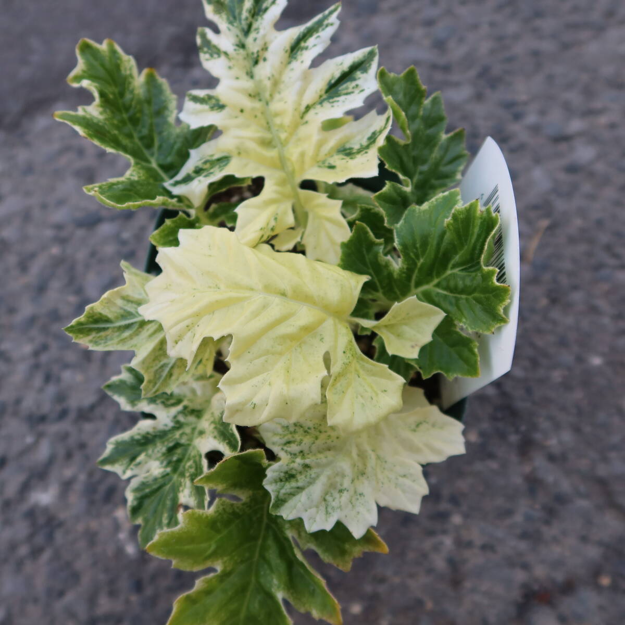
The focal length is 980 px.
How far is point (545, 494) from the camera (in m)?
0.55
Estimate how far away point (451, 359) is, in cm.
38.5
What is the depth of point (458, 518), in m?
0.55
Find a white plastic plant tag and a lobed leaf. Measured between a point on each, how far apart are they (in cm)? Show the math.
White plastic plant tag: pixel (504, 259), depth ≈ 37.1 cm
Lobed leaf: pixel (279, 328), depth ≈ 36.2 cm
Gap in the image plane ≈ 8.9 cm
Depth gap = 37.1 − 36.2 = 0.9 cm
Total distance = √(gap in the image plane² + depth gap²) = √(8.9² + 0.9²) = 8.9 cm
